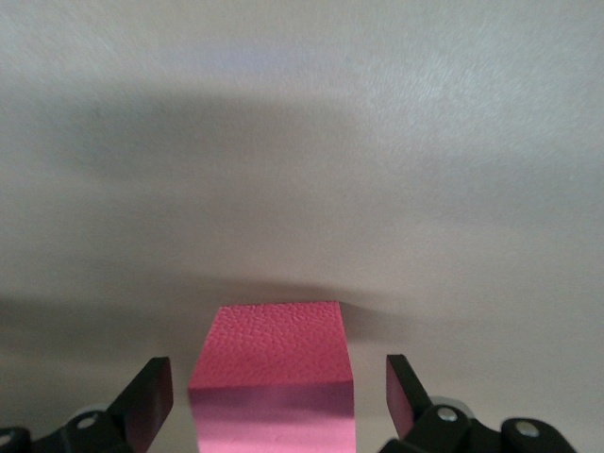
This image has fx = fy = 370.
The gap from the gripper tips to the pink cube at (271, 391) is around 0.03 m.
